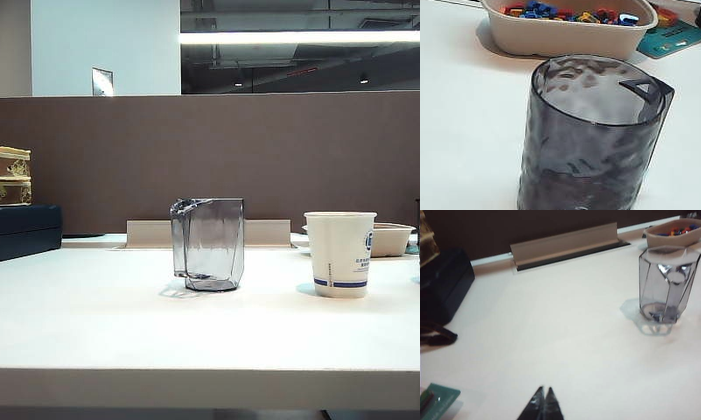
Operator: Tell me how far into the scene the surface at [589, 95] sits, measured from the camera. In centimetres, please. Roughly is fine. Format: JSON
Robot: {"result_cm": 31}
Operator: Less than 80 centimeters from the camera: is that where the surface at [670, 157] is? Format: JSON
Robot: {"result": true}
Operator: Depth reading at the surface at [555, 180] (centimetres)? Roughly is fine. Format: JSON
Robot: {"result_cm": 26}
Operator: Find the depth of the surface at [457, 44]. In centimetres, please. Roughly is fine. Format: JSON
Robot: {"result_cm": 49}
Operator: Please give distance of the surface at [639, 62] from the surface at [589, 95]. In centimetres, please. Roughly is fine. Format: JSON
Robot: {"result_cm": 22}
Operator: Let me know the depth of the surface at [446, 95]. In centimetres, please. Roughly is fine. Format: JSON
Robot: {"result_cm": 41}
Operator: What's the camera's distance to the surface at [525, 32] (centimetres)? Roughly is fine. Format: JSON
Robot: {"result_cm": 46}
